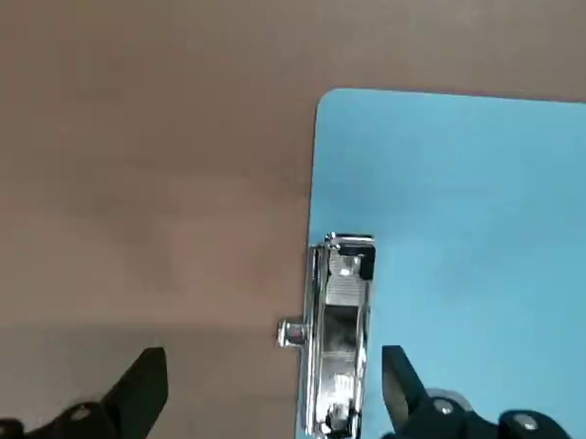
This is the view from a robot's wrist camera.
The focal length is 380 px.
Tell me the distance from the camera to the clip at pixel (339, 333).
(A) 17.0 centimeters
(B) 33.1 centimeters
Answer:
(A) 17.0 centimeters
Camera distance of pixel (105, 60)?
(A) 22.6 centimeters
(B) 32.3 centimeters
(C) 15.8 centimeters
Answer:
(C) 15.8 centimeters
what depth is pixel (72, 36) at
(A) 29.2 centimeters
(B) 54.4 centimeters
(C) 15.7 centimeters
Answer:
(C) 15.7 centimeters
